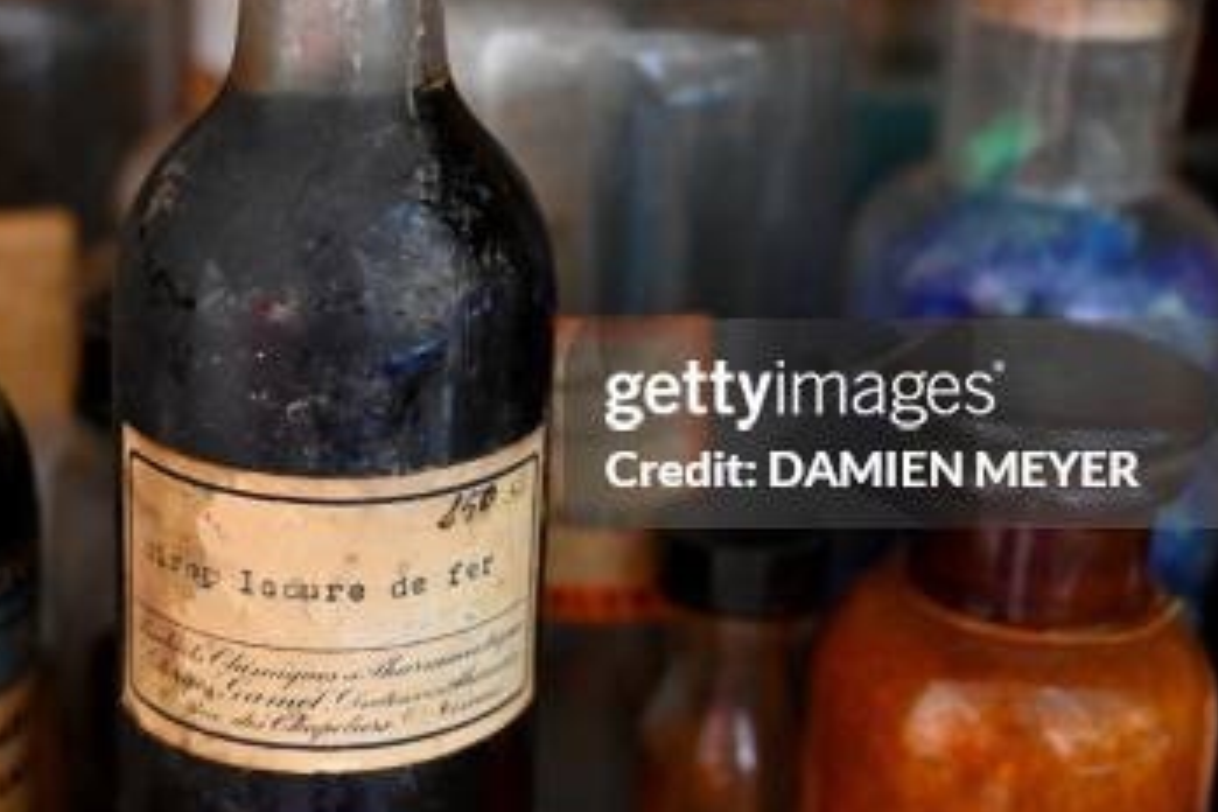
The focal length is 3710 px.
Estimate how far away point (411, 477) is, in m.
0.563
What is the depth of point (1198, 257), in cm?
66.4
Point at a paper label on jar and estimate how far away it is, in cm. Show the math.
Location: (330, 607)
Endpoints: (127, 614), (533, 603)
Apparent span = √((533 - 127)² + (614 - 603)²) = 406 px
True span ≈ 6.2 cm
Distance = focal length × true span / apparent span = 3710 × 6.2 / 406 = 56.7 cm
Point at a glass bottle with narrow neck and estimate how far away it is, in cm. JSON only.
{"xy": [1058, 141], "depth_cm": 67.0}
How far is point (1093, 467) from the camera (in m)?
0.580
